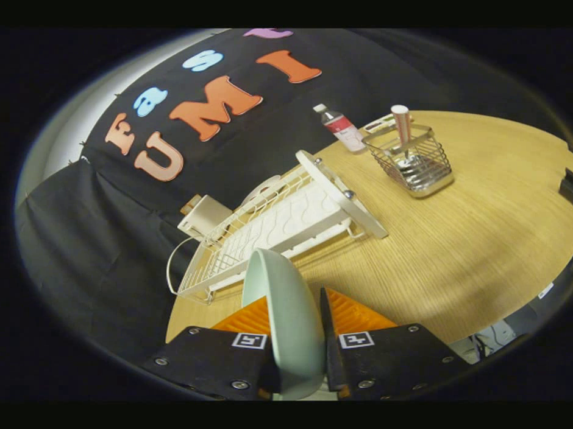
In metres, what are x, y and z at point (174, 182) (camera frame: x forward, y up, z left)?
(0.870, 0.188, 0.555)

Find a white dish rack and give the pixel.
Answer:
(280, 227)

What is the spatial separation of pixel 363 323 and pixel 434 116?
444 millimetres

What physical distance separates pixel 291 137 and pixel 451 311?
2.607ft

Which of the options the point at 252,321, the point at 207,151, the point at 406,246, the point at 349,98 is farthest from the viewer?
the point at 207,151

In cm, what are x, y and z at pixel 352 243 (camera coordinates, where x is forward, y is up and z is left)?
(24.0, -4.1, -8.3)

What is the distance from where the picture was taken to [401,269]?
0.529 ft

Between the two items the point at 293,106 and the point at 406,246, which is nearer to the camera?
the point at 406,246

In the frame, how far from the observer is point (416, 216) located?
0.189 m

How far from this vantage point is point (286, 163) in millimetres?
816

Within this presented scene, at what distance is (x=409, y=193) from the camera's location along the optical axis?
212mm

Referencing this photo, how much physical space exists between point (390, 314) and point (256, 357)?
0.436ft

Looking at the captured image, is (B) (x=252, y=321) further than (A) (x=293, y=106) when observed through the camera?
No

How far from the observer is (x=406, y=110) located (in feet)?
0.447

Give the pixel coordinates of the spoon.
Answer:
(402, 126)

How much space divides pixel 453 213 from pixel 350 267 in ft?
0.447

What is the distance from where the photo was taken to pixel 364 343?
0.058m

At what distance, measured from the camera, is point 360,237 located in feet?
0.766

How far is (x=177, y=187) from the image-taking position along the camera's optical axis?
0.889 meters
